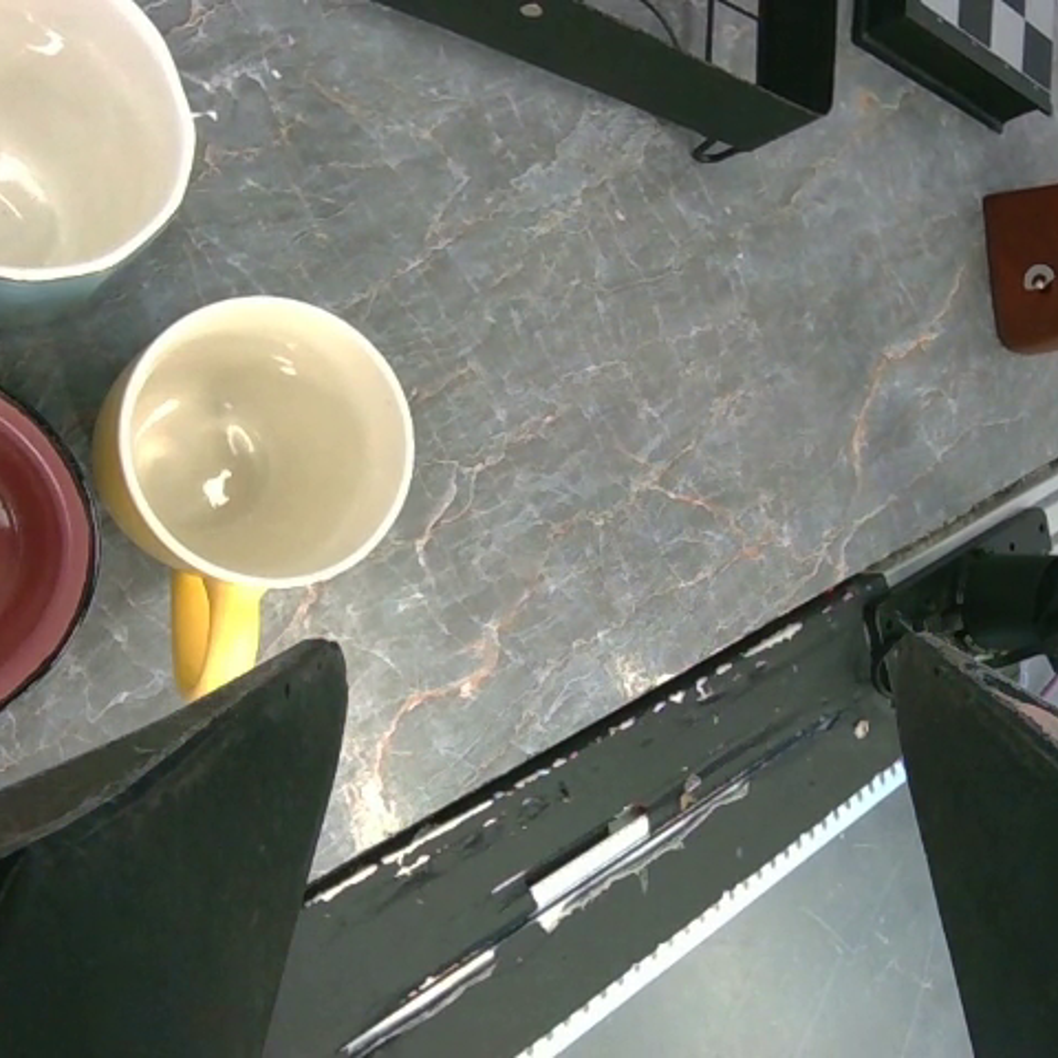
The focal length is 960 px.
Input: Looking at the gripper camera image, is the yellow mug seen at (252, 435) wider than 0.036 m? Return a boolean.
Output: true
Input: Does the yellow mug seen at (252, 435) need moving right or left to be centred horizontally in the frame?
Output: right
